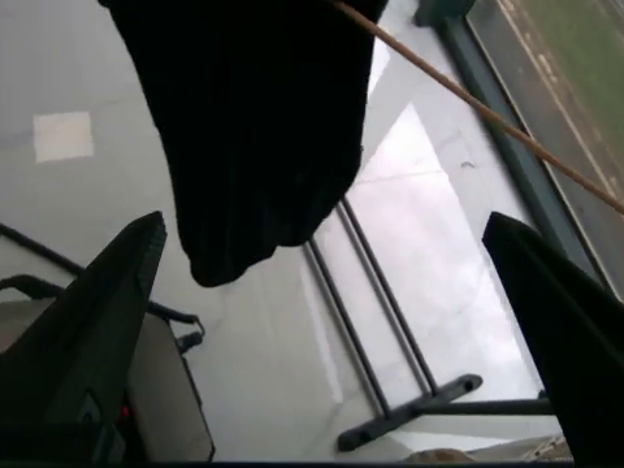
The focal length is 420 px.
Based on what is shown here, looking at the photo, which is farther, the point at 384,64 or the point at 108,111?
the point at 384,64

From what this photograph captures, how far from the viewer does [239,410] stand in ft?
3.189

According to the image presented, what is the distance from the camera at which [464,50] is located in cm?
154.3

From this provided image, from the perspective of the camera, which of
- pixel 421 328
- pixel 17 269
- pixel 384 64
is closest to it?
pixel 17 269

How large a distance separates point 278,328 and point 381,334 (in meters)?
0.272

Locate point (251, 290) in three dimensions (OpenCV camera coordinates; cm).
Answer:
(-15.5, 14.5, 108.5)

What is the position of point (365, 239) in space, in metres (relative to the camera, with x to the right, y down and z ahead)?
(0.150, 0.016, 1.192)

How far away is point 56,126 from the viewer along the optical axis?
111.3cm

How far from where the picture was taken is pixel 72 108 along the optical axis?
1.147m

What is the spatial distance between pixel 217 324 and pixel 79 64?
2.872ft

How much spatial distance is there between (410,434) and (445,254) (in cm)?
50.6

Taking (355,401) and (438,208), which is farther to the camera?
(438,208)

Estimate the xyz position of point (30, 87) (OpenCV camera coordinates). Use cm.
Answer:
(-78.9, -41.1, 113.8)

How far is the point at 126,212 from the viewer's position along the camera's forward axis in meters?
1.077

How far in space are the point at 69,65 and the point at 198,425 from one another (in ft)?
3.566

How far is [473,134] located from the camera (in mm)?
1464

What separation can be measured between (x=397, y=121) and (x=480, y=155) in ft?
0.988

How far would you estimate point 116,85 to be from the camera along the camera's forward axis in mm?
1216

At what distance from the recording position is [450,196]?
1.342m

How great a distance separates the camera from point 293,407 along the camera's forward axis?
100.3cm

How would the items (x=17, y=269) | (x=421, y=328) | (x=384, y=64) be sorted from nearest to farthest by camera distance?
(x=17, y=269)
(x=421, y=328)
(x=384, y=64)

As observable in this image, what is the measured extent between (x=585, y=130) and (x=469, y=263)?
52.0 cm
